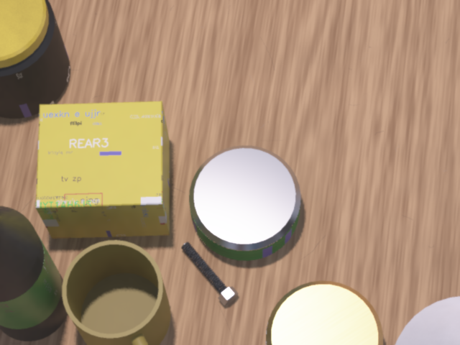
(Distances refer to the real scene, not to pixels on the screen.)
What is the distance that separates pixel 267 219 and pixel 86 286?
0.145 metres

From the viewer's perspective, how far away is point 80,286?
861 mm

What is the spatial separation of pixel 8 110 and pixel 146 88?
0.371 feet

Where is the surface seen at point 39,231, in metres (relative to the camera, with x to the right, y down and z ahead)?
(-0.149, 0.046, 0.912)

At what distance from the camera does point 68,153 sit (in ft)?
2.808

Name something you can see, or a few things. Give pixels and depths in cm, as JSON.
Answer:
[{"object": "box", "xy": [103, 169], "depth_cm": 85.0}]

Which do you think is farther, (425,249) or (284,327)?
(425,249)

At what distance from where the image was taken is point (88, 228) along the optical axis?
2.911 feet

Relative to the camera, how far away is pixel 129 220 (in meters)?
0.872

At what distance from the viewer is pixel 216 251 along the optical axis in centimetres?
89.4

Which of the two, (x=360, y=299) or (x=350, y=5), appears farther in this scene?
(x=350, y=5)

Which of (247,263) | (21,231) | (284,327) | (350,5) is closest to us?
(21,231)

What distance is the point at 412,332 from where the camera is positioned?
630 mm

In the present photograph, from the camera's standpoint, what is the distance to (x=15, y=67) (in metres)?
0.868

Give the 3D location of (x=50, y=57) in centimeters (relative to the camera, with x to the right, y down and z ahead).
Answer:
(-13.7, -8.8, 89.1)

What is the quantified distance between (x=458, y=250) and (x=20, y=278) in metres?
0.344

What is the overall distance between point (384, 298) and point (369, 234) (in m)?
0.052

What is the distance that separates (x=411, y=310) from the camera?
883 millimetres
